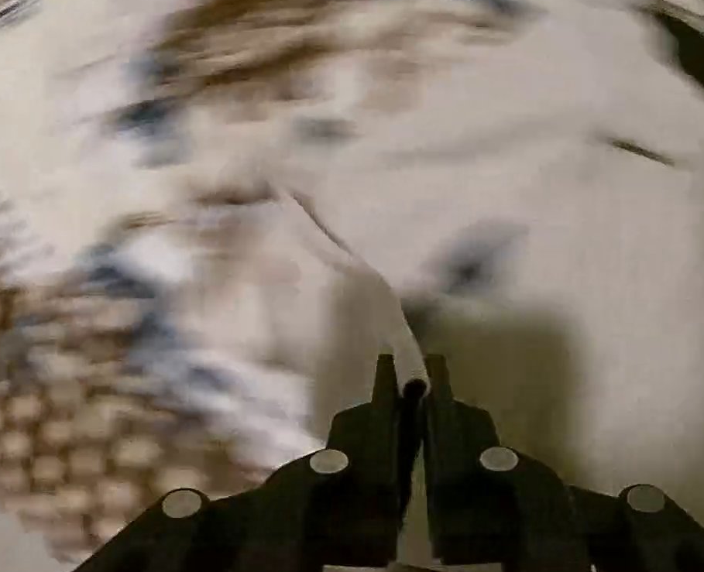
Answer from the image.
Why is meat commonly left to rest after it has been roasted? Resting lets the juices settle through the meat, so that less liquid is lost when it is carved.
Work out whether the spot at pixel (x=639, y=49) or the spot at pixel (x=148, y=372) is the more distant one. the spot at pixel (x=639, y=49)
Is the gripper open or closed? Closed, pinching some fabric.
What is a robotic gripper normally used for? A robotic gripper is normally used for grasping, holding and moving objects.
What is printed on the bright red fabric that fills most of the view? The fabric is mostly off-white, not red, with brown and blue patterning.
